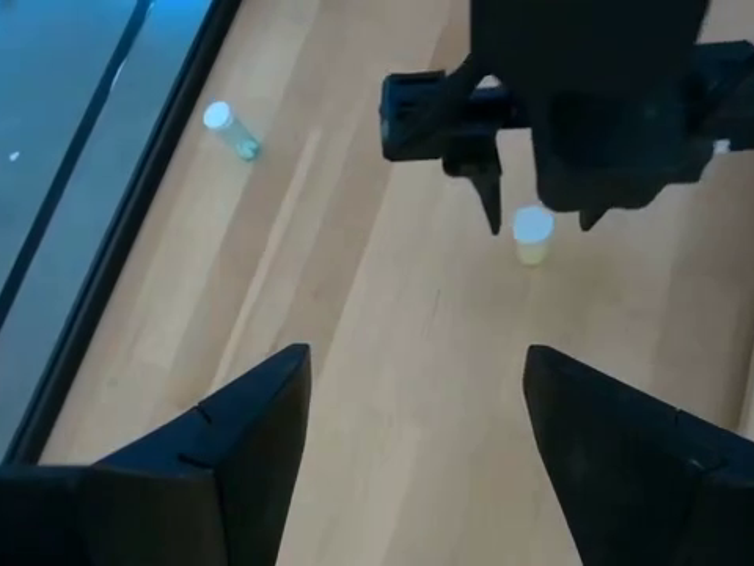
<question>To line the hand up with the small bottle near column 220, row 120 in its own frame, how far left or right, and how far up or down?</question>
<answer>14.4 cm to the left / 4.2 cm up</answer>
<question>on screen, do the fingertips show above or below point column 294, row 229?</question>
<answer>below</answer>
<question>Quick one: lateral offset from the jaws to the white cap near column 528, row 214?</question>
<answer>9.6 cm to the right</answer>
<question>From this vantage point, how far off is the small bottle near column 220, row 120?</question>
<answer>44.7 cm</answer>
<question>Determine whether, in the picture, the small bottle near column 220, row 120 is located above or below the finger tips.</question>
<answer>above</answer>
